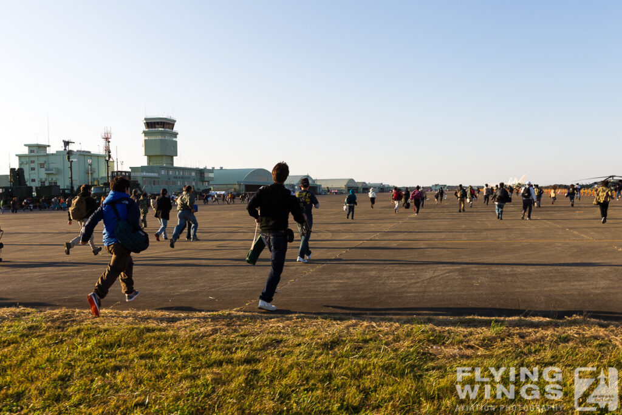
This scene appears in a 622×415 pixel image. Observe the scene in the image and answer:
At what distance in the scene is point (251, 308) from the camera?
5.65 metres

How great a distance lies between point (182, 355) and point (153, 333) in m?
0.75

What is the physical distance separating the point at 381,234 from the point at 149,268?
878 cm

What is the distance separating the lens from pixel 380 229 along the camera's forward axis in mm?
17312

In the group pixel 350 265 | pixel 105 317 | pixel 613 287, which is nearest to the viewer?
pixel 105 317

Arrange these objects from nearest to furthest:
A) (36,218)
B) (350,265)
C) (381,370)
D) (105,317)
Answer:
(381,370)
(105,317)
(350,265)
(36,218)

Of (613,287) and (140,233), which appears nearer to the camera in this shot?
(140,233)

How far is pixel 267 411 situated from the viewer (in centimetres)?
301

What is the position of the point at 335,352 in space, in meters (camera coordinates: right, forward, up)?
(0.22, 3.93, -1.30)

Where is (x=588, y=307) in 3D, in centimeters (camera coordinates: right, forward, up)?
(346, 546, -125)

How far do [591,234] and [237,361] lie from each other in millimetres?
14142

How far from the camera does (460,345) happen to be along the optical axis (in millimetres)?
4113

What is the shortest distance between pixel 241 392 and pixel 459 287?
15.0 feet

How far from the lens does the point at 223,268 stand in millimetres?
8828

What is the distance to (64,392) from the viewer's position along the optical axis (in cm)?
327

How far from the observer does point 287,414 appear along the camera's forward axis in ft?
9.77

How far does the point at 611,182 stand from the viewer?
53438mm

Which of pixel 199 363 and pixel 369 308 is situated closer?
pixel 199 363

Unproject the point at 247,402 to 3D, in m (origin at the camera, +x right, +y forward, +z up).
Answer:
(-0.45, 3.10, -1.38)

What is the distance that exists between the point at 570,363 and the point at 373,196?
30.8 metres

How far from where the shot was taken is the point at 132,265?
575cm

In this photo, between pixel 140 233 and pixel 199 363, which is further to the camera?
pixel 140 233

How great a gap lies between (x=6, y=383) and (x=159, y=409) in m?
1.38
